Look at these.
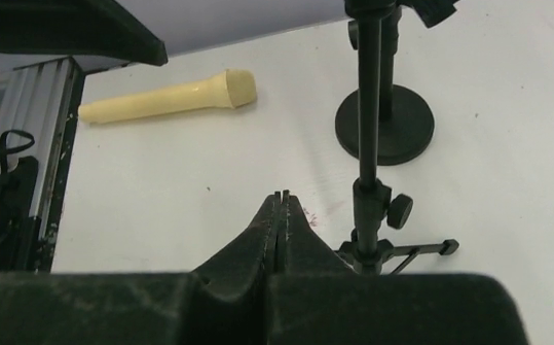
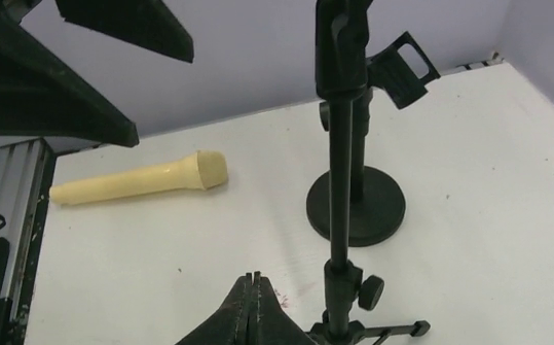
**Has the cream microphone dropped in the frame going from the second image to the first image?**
no

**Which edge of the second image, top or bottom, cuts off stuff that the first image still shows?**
bottom

